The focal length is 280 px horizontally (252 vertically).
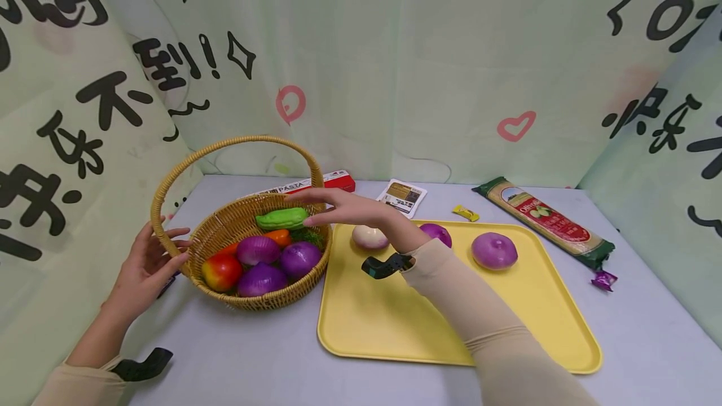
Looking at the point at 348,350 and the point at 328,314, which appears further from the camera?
the point at 328,314

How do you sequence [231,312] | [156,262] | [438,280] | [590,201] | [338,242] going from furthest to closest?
[590,201] → [338,242] → [231,312] → [156,262] → [438,280]

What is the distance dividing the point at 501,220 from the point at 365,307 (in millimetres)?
378

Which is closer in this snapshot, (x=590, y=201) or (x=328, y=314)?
(x=328, y=314)

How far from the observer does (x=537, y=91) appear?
557 mm

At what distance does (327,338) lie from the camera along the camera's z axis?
0.426 metres

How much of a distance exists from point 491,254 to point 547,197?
337 millimetres

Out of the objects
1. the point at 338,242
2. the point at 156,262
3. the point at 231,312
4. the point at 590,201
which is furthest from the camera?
the point at 590,201

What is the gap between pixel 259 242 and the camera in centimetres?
47.4

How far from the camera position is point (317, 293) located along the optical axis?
48.5cm

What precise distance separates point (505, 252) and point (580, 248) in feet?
0.586

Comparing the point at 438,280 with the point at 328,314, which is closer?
the point at 438,280

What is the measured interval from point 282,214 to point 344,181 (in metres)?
0.193

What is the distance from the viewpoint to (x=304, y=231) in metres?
0.562

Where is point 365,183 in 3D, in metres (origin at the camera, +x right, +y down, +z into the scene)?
(0.038, -0.054, 0.714)

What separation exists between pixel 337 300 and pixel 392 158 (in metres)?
0.385

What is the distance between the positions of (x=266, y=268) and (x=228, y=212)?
0.183 meters

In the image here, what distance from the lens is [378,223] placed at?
1.262ft

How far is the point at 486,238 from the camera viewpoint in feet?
1.703

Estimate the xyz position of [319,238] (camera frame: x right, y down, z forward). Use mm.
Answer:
(-64, 80, 559)

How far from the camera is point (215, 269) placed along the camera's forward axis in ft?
1.470

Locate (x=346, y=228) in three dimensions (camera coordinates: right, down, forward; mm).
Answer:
(-10, 62, 586)

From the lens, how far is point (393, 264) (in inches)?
15.26
